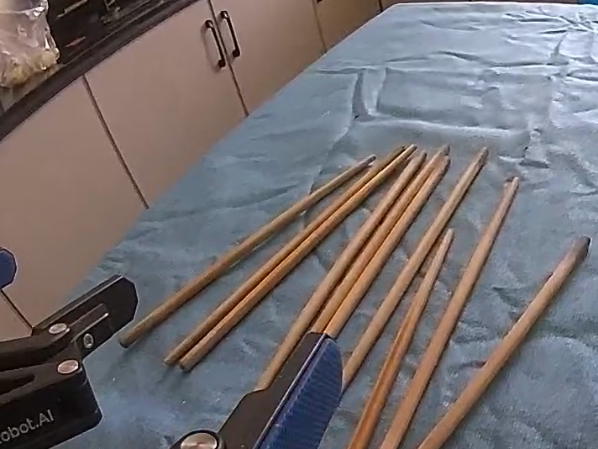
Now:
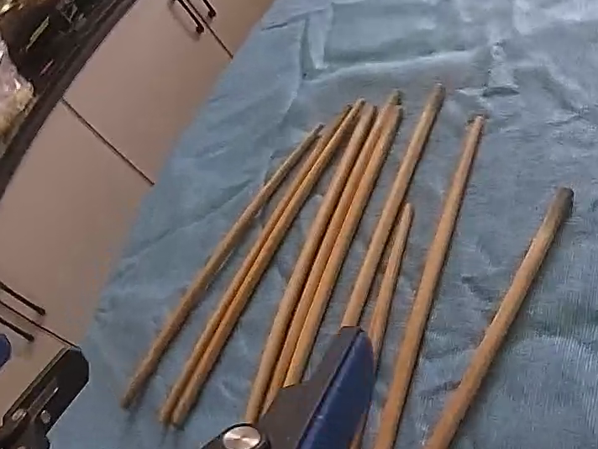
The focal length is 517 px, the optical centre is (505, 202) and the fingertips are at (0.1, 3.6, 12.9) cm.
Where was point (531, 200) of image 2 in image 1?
[554, 243]
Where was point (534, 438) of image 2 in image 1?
[546, 409]
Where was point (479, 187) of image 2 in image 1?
[511, 227]
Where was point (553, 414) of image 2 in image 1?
[563, 392]
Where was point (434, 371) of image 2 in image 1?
[462, 352]
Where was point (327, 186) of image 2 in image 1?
[375, 204]
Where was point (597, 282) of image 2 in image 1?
out of view
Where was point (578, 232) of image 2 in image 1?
[590, 269]
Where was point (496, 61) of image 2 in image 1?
[533, 141]
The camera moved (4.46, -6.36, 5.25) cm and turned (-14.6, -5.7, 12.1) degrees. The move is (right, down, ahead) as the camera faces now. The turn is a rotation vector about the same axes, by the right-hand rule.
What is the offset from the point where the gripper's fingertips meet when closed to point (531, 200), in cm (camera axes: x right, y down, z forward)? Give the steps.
Same point in image 1: (554, 243)
Lens distortion: small
With the camera's turn undone = (554, 243) rotated by (14.6, 5.7, -12.1) degrees = (601, 94)
Shift in y = 94 - 200 = -106 px
Pixels from centre = 94 - 202 = -108 px
Depth = (focal length * move down - pixels from centre * move ahead) / shift = (517 * (-6.36) - (-108) * 5.25) / (-106) = (-3288.12 - (-567)) / (-106) = -2721.12 / (-106) = 25.7 cm
Right of the camera = (x - centre x) * depth / focal length = (531 - 505) * 25.7 / 517 = 1.3 cm
Down from the camera = (y - centre y) * depth / focal length = (200 - 202) * 25.7 / 517 = -0.1 cm
Offset = (right, down, depth) - fingertips = (1.3, -0.1, 25.7) - (0.1, 3.6, 12.9) = (1.2, -3.7, 12.8) cm
Is that point where the fingertips would close? no
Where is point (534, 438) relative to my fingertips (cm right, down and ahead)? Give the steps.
Same point in image 1: (546, 409)
Lens distortion: large, but it has little effect on this depth
With the camera's turn undone = (546, 409) rotated by (14.6, 5.7, -12.1) degrees = (621, 253)
Shift in y = 253 - 438 = -185 px
Pixels from centre = 253 - 202 = 51 px
Depth = (focal length * move down - pixels from centre * move ahead) / shift = (517 * (-6.36) - 51 * 5.25) / (-185) = (-3288.12 - 267.75) / (-185) = -3555.87 / (-185) = 19.2 cm
Right of the camera ≈ 1.2 cm
Down from the camera ≈ 9.4 cm
Offset = (right, down, depth) - fingertips = (1.2, 9.4, 19.2) - (0.1, 3.6, 12.9) = (1.1, 5.8, 6.3) cm
Is that point where the fingertips would close? no
